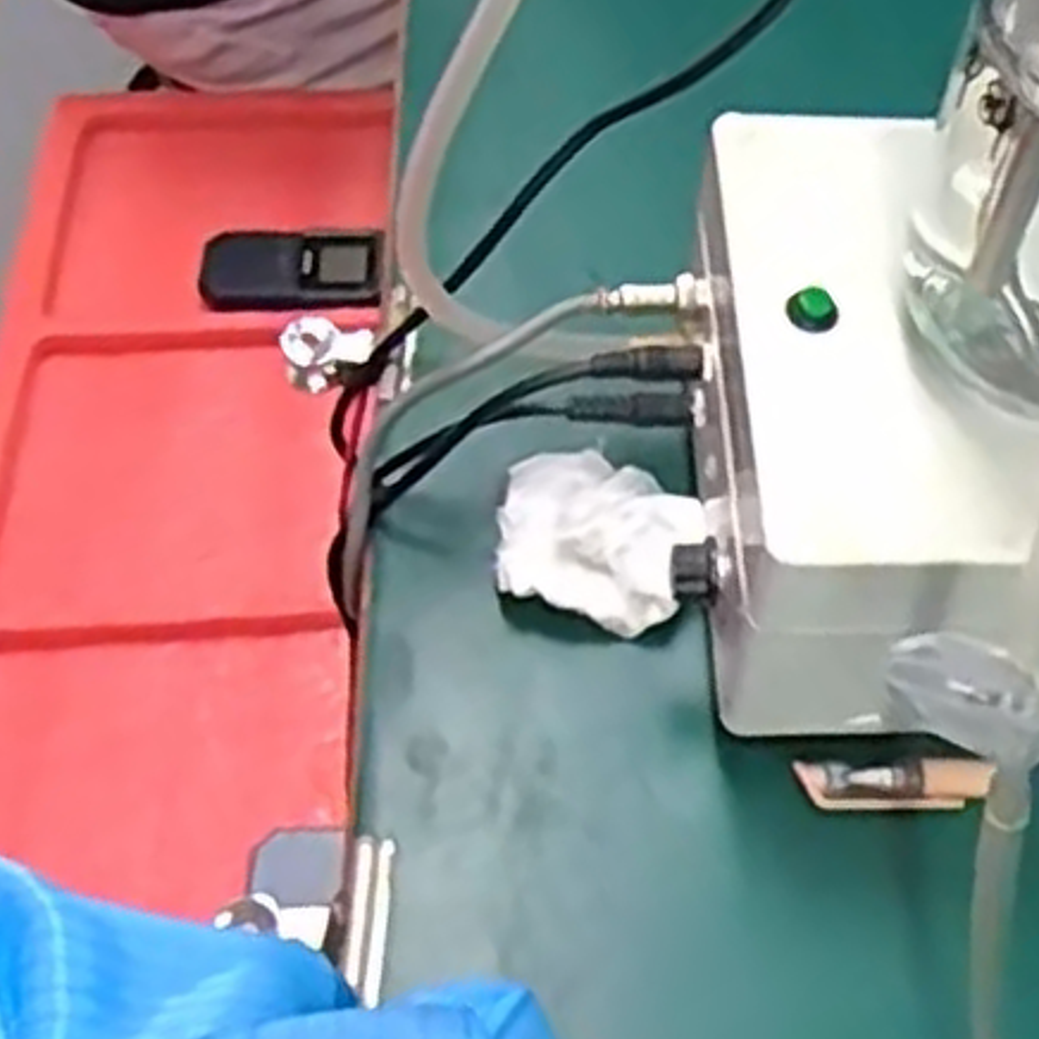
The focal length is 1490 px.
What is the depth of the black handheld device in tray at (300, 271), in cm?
85.9
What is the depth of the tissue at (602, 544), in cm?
46.5
